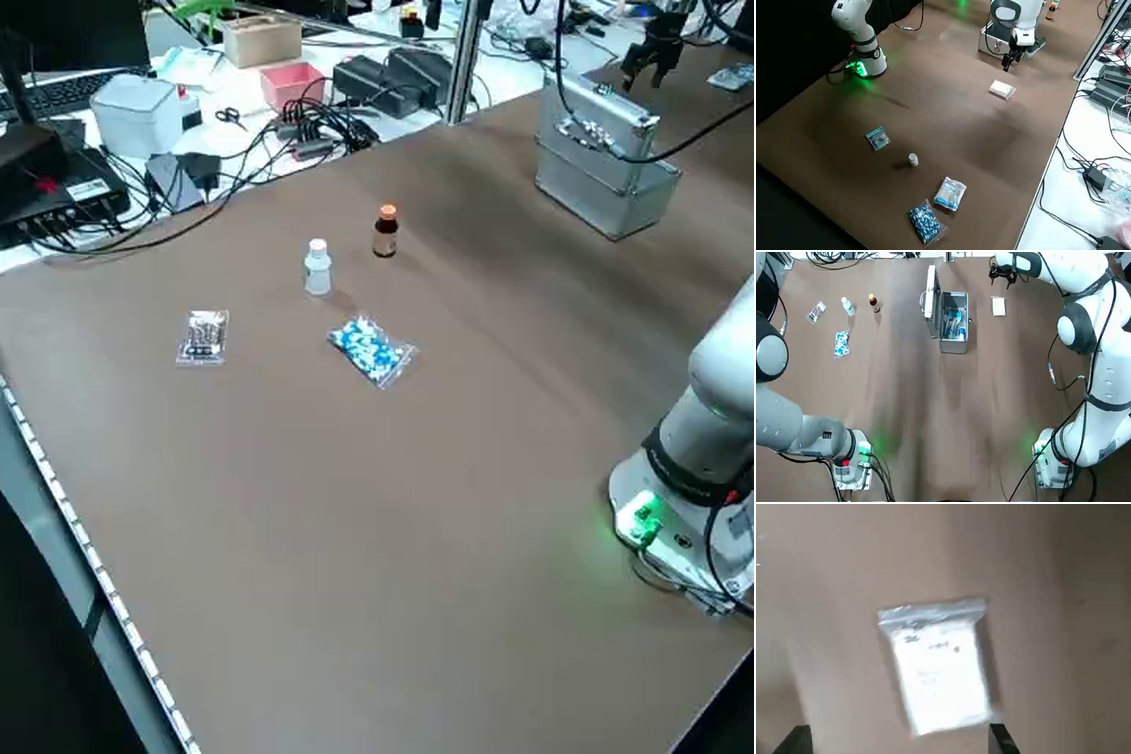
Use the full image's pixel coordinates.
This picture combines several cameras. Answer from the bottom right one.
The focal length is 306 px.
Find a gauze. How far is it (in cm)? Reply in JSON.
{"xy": [941, 663], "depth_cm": 27.7}
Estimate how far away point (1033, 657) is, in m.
0.285
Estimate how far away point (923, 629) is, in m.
0.279
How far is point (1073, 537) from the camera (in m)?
0.268
